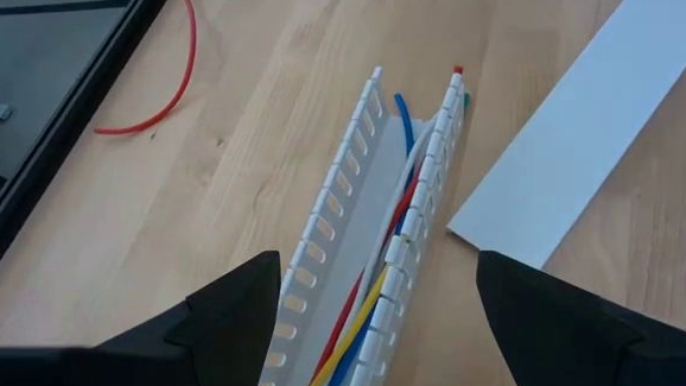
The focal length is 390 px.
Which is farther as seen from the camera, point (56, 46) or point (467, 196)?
point (56, 46)

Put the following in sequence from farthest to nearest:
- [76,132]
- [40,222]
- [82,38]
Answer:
[82,38]
[76,132]
[40,222]

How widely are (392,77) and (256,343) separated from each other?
0.766ft

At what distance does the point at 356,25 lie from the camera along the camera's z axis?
0.317 meters

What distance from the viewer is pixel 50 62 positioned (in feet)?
7.524

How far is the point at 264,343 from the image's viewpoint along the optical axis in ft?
0.298

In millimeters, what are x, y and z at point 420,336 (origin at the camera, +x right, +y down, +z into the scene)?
(40, 74, 196)

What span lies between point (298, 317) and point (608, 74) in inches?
9.19

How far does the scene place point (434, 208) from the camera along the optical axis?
0.708 feet

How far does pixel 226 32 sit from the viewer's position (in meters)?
0.367

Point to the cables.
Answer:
(385, 277)

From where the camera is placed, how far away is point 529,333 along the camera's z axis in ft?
0.267

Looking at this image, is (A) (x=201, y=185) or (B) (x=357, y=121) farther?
(A) (x=201, y=185)

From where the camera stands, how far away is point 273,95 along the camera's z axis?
0.308m

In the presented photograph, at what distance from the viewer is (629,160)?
0.668ft

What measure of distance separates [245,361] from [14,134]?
2635 mm

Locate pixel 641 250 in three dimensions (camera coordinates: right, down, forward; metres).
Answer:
(0.146, 0.028, 0.183)

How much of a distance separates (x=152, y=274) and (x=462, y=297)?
20.4 centimetres
